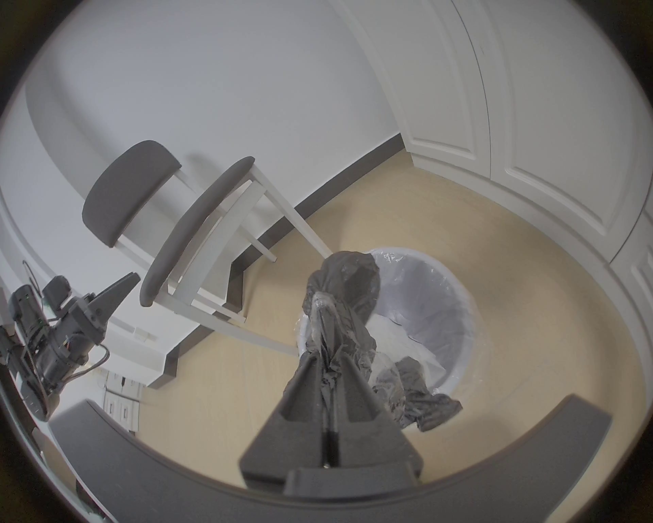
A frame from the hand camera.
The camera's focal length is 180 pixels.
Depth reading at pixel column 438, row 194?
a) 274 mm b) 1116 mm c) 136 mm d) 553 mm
d
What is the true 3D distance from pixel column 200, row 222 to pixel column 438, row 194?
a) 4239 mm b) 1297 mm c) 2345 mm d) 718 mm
d
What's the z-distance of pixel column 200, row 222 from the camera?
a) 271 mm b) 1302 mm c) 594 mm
a
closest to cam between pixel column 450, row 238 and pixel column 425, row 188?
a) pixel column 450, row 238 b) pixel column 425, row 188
a
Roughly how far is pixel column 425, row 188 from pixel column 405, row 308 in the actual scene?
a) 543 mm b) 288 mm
a
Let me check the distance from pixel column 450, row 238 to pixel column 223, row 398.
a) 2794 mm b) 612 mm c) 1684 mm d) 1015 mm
d
